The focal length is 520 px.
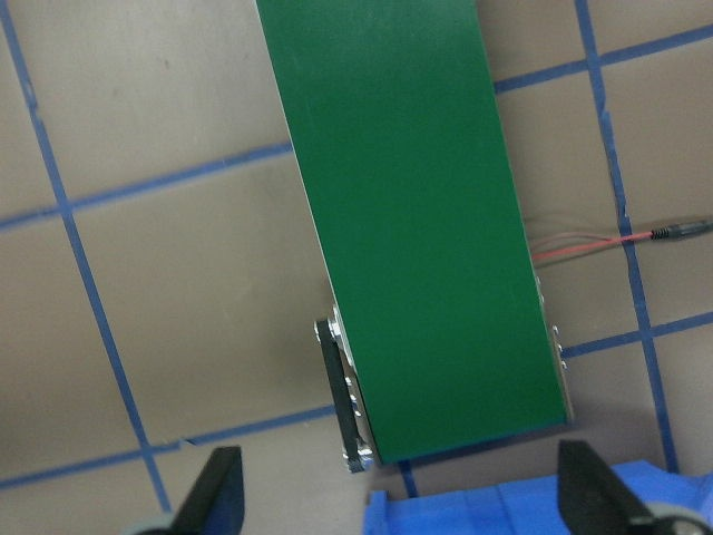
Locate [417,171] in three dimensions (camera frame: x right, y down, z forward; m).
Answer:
(0.042, -0.070, 0.375)

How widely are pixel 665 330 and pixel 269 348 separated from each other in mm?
353

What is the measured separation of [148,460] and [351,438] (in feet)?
0.728

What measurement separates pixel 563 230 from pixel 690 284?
0.394 feet

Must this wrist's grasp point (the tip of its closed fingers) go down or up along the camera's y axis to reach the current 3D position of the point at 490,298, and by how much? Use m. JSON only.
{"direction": "up", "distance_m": 0.035}

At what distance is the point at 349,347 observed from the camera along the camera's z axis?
15.67 inches

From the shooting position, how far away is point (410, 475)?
0.487 m

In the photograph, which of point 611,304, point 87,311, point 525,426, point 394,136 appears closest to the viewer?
point 394,136

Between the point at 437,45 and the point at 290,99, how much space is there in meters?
0.110

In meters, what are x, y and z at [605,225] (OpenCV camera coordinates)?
(0.211, -0.036, 0.444)

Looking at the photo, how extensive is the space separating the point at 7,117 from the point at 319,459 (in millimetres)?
422

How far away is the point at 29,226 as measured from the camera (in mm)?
475

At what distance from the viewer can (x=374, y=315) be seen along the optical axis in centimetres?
39.3

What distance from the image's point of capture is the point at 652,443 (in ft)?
1.540

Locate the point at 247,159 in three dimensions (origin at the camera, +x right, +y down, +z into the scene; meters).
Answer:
(-0.097, -0.094, 0.454)

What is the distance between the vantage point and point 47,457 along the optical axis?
0.508 m

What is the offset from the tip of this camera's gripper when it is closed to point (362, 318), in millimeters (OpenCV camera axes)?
(-9, -19, 234)

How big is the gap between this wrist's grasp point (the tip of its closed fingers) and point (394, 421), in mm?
254

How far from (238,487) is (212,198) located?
356 mm

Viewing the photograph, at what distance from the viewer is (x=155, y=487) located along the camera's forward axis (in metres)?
0.506

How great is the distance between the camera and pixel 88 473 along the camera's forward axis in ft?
1.666

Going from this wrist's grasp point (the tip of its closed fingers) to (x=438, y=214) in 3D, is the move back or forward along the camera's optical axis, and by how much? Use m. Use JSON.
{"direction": "forward", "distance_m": 0.219}

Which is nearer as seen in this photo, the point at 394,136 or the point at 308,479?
the point at 394,136

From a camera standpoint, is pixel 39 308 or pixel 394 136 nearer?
pixel 394 136

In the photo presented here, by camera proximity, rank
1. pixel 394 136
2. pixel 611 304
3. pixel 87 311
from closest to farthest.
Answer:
pixel 394 136, pixel 611 304, pixel 87 311

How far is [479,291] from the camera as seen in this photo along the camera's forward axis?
1.267ft
